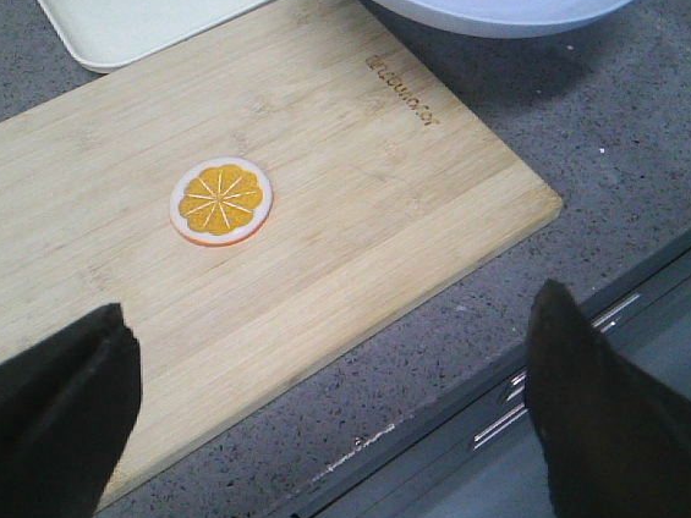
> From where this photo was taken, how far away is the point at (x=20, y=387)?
The distance between the lens and the point at (x=20, y=387) is 7.3 cm.
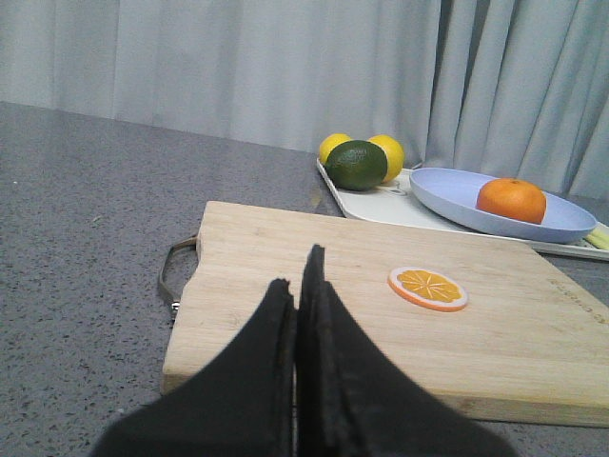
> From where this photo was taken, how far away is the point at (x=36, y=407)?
The distance between the lens and the point at (x=36, y=407) is 20.2 cm.
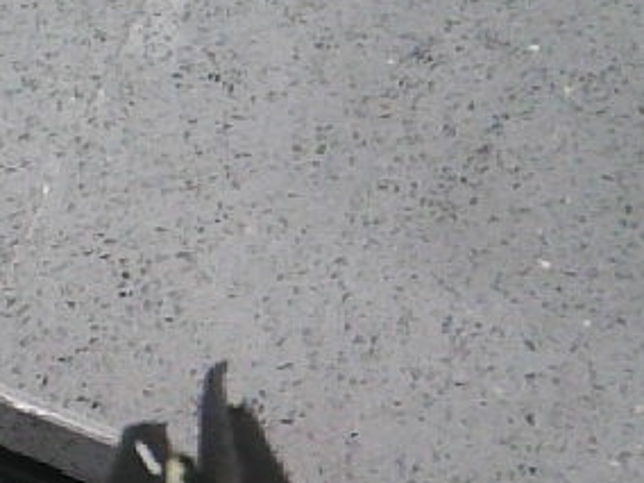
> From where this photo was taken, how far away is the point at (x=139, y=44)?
The distance between the lens and the point at (x=139, y=44) is 32.2 cm.
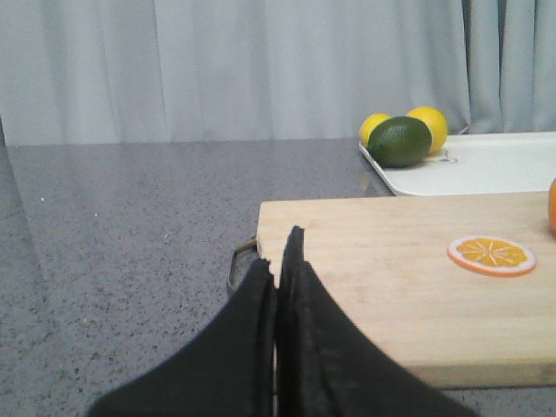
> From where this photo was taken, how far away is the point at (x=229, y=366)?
The distance between the lens and the point at (x=229, y=366) is 6.6 cm.
